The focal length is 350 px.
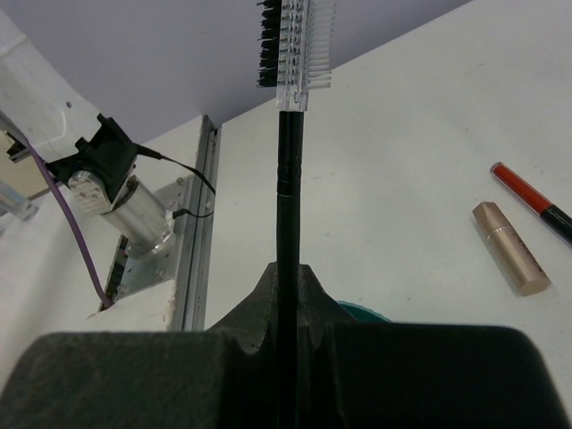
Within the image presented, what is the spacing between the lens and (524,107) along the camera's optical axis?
1.187 feet

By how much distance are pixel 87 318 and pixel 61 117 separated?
249mm

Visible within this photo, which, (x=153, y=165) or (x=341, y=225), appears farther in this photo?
(x=153, y=165)

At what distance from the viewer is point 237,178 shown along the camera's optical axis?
1.676 feet

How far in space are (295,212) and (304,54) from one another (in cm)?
3.9

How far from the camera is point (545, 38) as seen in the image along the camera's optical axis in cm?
41.5

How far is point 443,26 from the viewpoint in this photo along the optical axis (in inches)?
21.24

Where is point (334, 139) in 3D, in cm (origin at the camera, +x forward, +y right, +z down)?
(46.9, 5.9, -10.3)

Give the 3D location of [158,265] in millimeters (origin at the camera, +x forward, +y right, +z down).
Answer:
(441, -166, 61)

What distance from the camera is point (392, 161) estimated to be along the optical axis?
0.396 metres

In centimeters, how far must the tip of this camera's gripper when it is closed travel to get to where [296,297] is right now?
5.0

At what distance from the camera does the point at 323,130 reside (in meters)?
0.495

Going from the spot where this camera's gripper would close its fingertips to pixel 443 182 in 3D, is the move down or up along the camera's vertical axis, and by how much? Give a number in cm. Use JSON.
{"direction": "up", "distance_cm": 5.7}

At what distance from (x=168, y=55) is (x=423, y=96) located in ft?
1.431

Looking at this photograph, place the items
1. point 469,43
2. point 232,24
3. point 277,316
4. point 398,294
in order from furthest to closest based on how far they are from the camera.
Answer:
1. point 232,24
2. point 469,43
3. point 398,294
4. point 277,316

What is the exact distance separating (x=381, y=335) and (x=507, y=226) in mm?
284

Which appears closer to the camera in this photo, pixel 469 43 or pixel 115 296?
pixel 115 296

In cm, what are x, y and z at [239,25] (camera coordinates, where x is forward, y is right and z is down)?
(58.7, -8.6, -32.2)

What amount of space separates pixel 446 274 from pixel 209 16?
54.2 cm

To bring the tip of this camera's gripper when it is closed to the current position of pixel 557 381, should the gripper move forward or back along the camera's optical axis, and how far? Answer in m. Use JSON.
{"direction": "forward", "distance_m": 0.063}

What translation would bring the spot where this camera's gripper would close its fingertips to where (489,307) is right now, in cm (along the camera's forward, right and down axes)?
(10.5, 14.7, 4.3)

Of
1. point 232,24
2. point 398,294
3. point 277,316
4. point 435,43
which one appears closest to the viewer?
point 277,316

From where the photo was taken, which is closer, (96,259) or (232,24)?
(96,259)

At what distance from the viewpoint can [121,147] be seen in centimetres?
40.3

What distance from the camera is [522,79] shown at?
390 mm

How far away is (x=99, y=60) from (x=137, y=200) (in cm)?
33.8

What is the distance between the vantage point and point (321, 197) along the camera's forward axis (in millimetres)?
408
